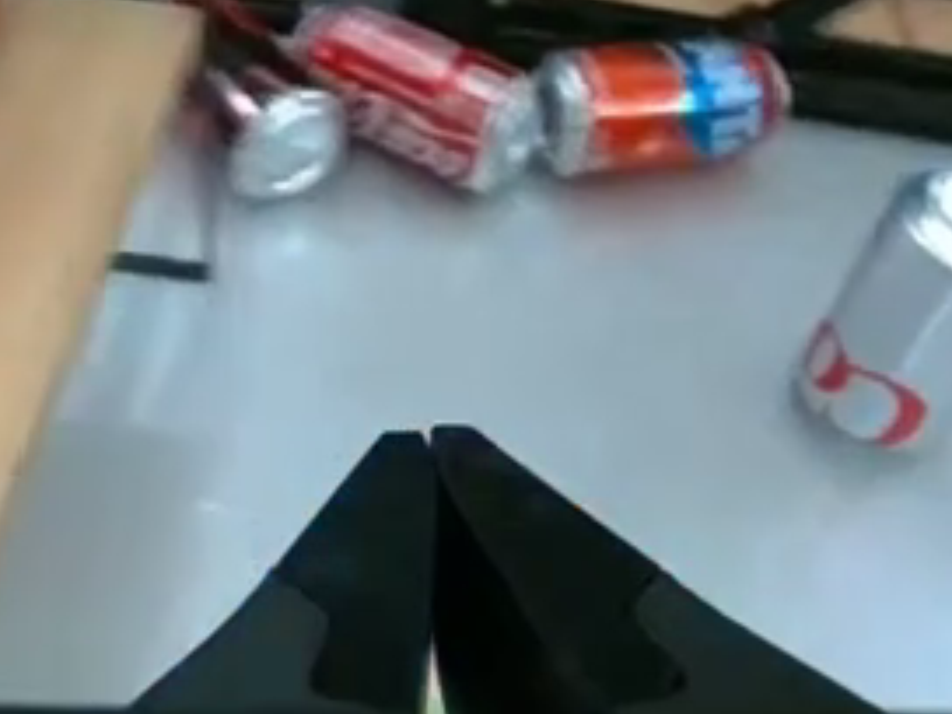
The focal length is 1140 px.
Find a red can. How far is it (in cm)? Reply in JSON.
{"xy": [435, 96], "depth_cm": 55.9}
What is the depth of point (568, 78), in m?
0.570
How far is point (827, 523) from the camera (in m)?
0.467
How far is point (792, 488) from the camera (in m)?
0.477
